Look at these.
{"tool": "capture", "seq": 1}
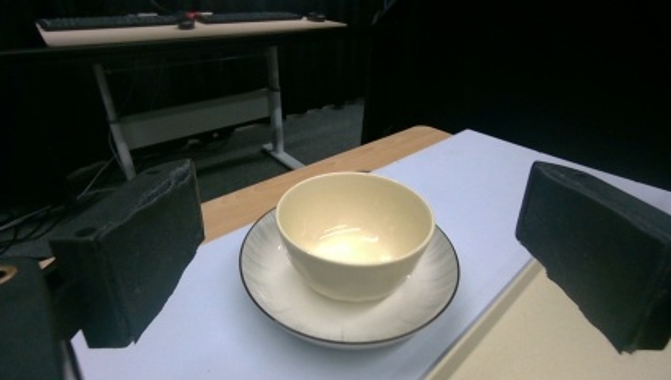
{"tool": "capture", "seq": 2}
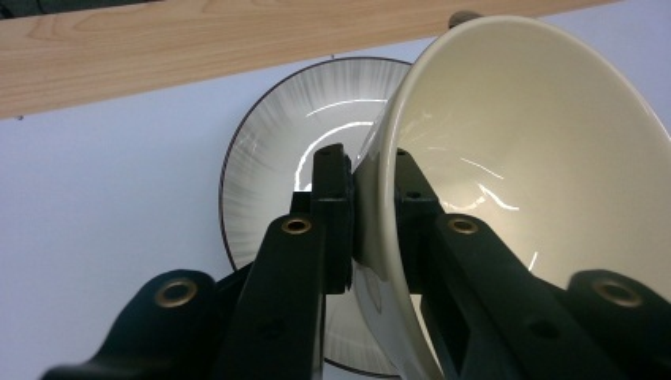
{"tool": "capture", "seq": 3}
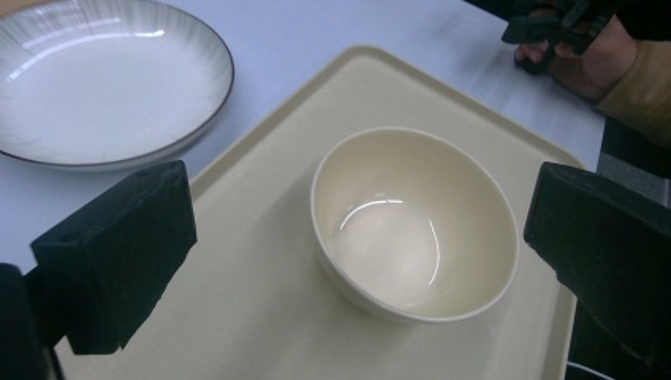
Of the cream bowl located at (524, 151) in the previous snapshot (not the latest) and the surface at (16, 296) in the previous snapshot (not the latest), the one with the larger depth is the surface at (16, 296) in the previous snapshot (not the latest).
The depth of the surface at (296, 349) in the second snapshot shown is 4.6 cm.
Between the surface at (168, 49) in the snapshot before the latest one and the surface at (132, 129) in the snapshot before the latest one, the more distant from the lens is the surface at (168, 49) in the snapshot before the latest one.
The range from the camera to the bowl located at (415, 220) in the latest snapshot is 25.6 cm.
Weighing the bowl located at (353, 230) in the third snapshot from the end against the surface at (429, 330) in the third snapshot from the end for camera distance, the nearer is the surface at (429, 330) in the third snapshot from the end.
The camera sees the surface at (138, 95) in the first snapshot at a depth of 163.6 cm.
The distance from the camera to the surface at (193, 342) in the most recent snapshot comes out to 19.3 cm.
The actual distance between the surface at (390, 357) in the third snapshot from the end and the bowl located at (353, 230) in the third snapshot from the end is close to 12.2 cm.
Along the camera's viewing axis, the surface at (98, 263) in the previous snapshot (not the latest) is 18.1 cm out.
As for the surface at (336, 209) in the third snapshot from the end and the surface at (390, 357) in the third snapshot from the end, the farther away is the surface at (336, 209) in the third snapshot from the end.
